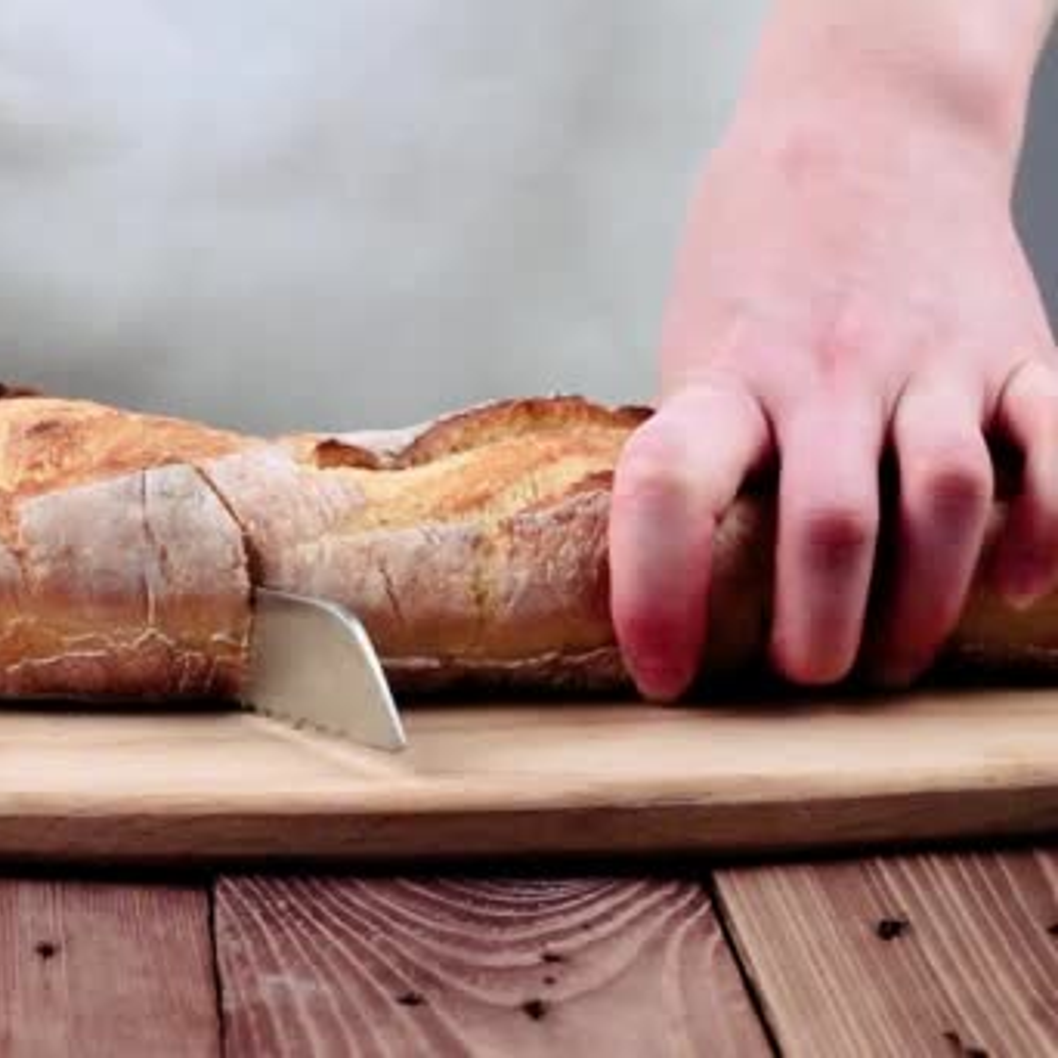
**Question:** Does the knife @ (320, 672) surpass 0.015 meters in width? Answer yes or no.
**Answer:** yes

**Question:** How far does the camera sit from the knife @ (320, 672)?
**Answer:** approx. 40.3 inches

